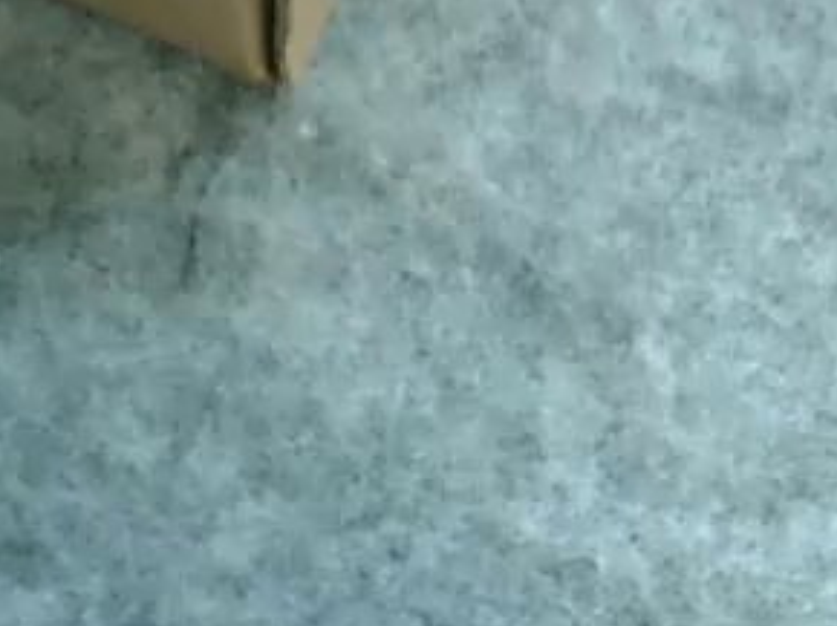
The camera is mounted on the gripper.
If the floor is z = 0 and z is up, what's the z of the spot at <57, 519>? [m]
0.000 m.
